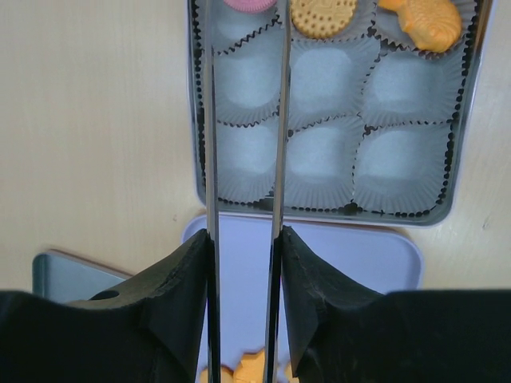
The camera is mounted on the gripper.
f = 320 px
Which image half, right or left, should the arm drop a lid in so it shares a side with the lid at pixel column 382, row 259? right
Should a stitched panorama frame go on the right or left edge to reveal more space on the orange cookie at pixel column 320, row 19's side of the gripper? right
